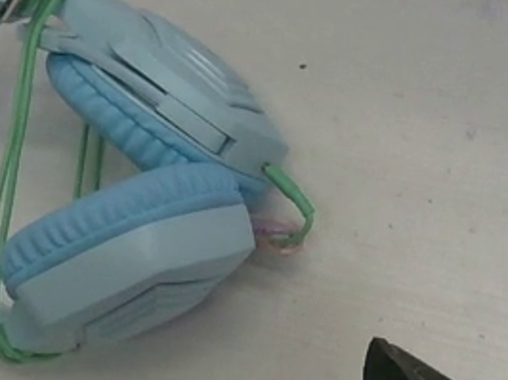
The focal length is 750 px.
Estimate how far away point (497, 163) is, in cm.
35.4
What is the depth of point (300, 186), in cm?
37.5
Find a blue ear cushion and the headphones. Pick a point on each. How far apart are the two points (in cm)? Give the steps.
Blue ear cushion: at (167, 191), depth ≈ 28.8 cm
Headphones: at (111, 266), depth ≈ 28.3 cm
Difference in the image plane ≈ 3.5 cm
Depth difference = 28.8 - 28.3 = 0.5 cm
Straight-line distance = sqrt(difference in the image plane^2 + depth difference^2) = sqrt(3.5^2 + 0.5^2) = 3.5 cm
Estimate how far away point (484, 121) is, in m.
0.360
